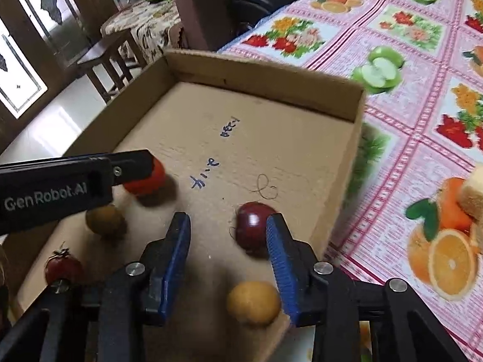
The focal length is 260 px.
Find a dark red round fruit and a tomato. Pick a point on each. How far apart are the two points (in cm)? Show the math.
Dark red round fruit: at (253, 213), depth: about 14.0 cm
Tomato: at (143, 187), depth: about 17.3 cm
Offset in the image plane: about 7.3 cm
Depth offset = 17.3 - 14.0 = 3.3 cm
Distance = sqrt(offset in the image plane^2 + depth offset^2) = sqrt(7.3^2 + 3.3^2) = 8.0 cm
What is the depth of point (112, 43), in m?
1.477
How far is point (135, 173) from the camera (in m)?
0.144
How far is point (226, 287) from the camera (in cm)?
13.9
